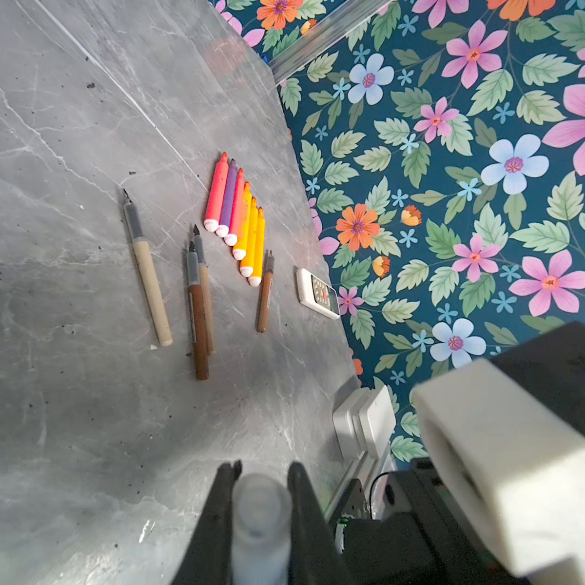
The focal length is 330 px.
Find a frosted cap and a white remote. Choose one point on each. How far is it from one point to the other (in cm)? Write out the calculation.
Frosted cap: at (262, 532), depth ≈ 6.8 cm
White remote: at (318, 293), depth ≈ 53.0 cm
Offset in the image plane ≈ 9.4 cm
Depth offset = 53.0 − 6.8 = 46.2 cm
Distance = √(offset in the image plane² + depth offset²) = √(9.4² + 46.2²) = 47.1 cm
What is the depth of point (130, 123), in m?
0.301
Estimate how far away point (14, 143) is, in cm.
20.8
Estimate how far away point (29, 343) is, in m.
0.185
